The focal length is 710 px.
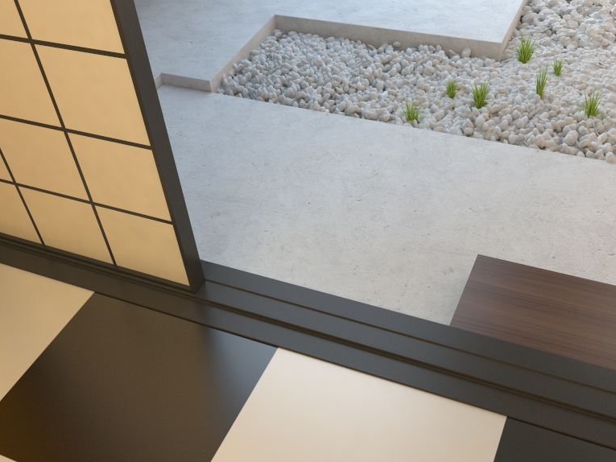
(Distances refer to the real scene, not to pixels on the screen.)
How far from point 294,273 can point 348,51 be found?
161 centimetres

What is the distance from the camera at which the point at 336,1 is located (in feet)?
12.9

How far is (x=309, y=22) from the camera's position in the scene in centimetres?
380

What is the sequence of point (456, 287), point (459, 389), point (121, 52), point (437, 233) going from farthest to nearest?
1. point (437, 233)
2. point (456, 287)
3. point (459, 389)
4. point (121, 52)

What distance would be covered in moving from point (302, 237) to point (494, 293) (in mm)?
745

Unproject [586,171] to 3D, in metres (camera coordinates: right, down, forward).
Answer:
(1.07, -0.22, 2.76)

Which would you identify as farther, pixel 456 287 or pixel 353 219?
pixel 353 219

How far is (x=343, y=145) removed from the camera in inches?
119

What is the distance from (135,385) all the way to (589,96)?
2337 millimetres

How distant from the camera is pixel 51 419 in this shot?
1919 mm

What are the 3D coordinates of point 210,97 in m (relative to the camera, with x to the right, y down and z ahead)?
(-0.46, -0.62, 3.39)

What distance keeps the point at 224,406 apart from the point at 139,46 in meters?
0.95

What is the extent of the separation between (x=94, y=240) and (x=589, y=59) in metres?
2.44

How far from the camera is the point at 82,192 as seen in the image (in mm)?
2147

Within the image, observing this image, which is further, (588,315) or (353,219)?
(353,219)

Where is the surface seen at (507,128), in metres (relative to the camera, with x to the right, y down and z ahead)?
(0.85, -0.43, 3.06)

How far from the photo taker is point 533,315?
211cm

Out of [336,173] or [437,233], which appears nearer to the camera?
[437,233]

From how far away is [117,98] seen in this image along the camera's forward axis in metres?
1.82

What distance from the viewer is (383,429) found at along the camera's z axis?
5.96 ft

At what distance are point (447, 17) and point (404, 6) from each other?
251mm

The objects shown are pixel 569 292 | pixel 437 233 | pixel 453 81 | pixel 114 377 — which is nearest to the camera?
pixel 114 377

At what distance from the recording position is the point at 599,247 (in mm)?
2448
